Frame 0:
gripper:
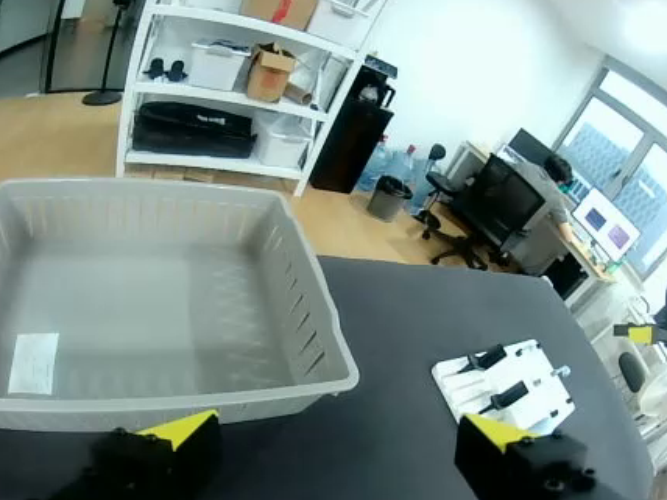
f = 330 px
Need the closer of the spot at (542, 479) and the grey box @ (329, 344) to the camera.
The spot at (542, 479).
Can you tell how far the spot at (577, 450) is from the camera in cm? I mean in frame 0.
About 6 centimeters.
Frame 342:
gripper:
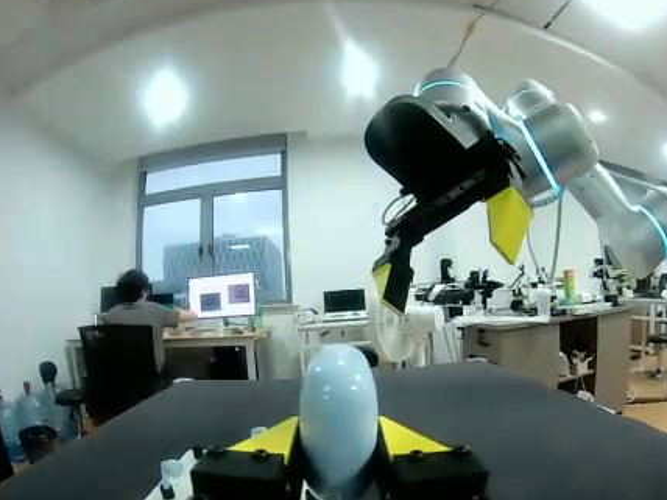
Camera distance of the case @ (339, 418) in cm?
About 9 centimeters.
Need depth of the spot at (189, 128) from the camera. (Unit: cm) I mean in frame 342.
About 259 centimeters.
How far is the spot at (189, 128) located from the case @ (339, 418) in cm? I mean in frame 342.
About 304 centimeters.
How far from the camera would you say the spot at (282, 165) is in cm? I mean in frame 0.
About 201 centimeters.
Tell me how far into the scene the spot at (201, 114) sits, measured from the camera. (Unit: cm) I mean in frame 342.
About 244 centimeters.
